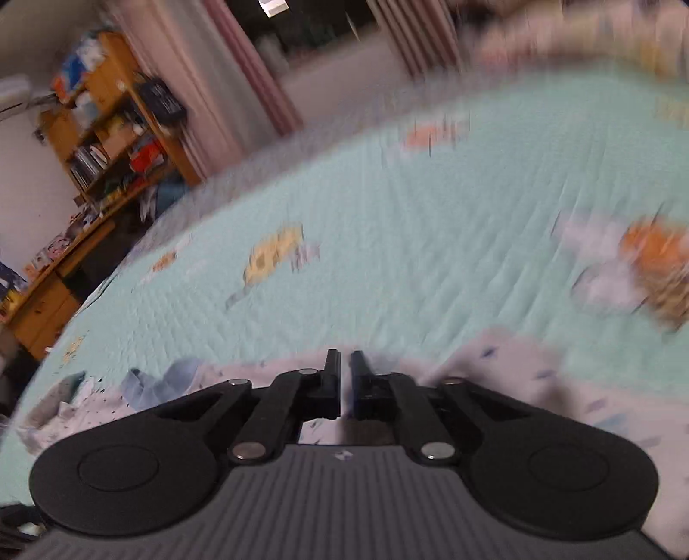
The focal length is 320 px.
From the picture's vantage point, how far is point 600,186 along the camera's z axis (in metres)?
0.182

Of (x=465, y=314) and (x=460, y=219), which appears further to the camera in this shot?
(x=460, y=219)

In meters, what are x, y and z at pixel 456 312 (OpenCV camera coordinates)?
(0.060, 0.017, 0.168)

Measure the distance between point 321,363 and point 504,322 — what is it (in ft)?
0.337

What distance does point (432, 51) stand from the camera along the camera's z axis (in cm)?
165.4

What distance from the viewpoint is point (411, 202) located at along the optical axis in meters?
0.291

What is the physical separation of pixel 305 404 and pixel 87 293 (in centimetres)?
193.6

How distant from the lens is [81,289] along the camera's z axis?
135.7 cm

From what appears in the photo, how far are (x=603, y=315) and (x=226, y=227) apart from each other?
559 millimetres

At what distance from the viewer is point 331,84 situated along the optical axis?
1917 mm

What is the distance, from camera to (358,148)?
55.5cm

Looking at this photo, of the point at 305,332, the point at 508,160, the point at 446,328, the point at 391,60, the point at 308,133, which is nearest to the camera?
the point at 446,328

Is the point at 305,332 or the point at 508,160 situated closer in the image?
the point at 305,332

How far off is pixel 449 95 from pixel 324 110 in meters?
1.597

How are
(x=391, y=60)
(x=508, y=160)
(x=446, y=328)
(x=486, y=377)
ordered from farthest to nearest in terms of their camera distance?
1. (x=391, y=60)
2. (x=508, y=160)
3. (x=446, y=328)
4. (x=486, y=377)

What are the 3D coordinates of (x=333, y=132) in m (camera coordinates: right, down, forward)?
(-0.034, -0.434, 0.873)

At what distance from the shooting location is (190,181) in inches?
77.26

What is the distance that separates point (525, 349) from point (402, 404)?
0.084m

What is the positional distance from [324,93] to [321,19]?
70.1 cm

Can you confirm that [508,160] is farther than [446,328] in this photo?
Yes

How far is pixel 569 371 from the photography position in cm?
10.6

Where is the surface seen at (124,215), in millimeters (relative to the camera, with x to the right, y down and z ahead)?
(-1568, -463, 1870)

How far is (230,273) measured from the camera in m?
0.365
